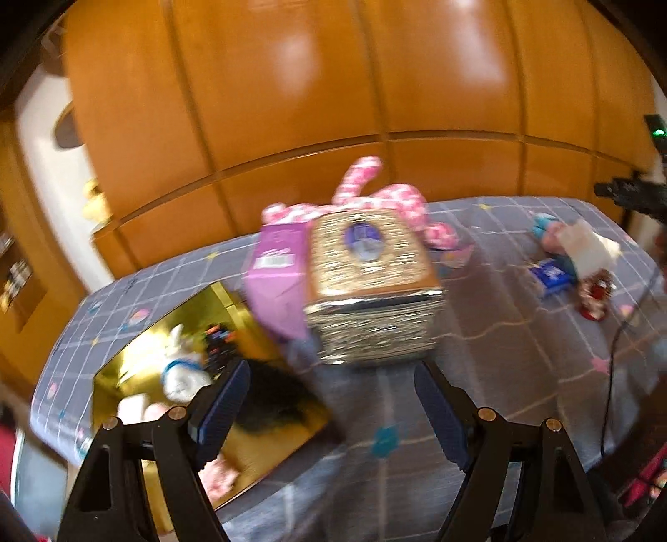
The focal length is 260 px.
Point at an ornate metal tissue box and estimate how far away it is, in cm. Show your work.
Position in the image: (374, 290)
Opposite edges: (306, 288), (439, 283)
Span in pixels = √((439 - 306)² + (288 - 283)²) = 133 px
Real span ≈ 11.1 cm
Depth = focal length · real span / span in pixels = 260 · 11.1 / 133 = 21.7 cm
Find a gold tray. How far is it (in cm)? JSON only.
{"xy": [130, 373], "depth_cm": 30.2}
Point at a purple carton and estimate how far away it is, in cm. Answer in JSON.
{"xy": [276, 272], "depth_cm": 25.2}
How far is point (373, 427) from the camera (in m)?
0.21
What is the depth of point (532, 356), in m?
0.22
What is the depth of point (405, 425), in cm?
20.1
